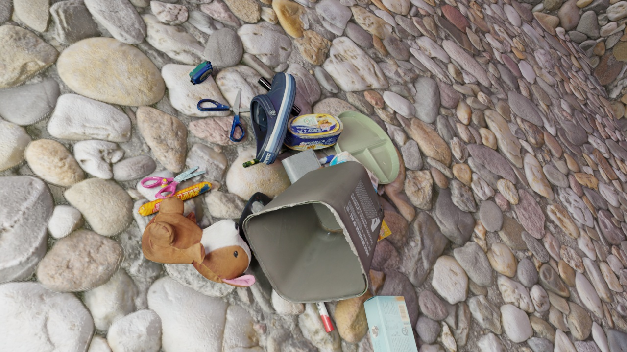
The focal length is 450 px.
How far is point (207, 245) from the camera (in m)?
0.71
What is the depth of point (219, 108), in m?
1.02
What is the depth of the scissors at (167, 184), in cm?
85.2
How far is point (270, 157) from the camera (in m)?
1.02
